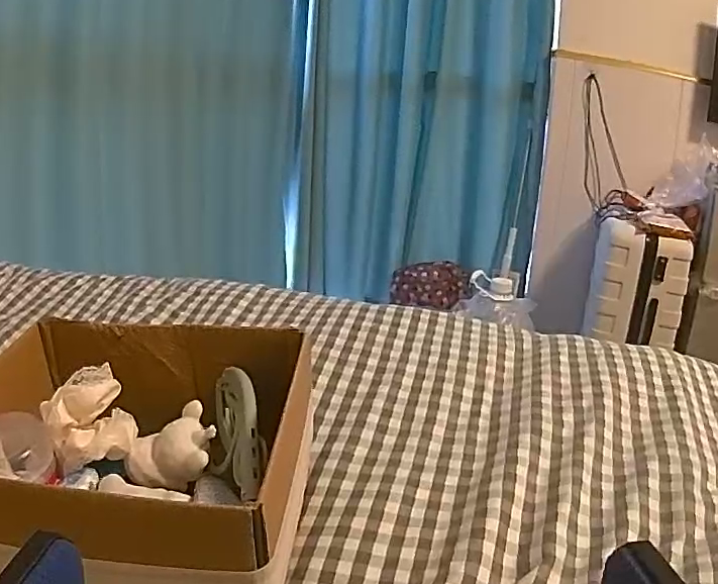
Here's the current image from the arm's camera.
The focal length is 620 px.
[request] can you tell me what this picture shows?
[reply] an open cardboard box of assorted items sits on a checked bedcover, with blue curtains behind it and a white suitcase off to the right.
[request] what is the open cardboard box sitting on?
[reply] it's sitting on a bed with a checked cover.
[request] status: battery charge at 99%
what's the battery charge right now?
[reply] 99%
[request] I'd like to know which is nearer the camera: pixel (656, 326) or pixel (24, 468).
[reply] Pixel (24, 468)
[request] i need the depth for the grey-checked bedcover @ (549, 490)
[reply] 0.41 m
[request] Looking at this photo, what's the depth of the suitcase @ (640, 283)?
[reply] 1.72 m
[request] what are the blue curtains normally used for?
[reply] they're used to cover a window to block light and give some privacy.
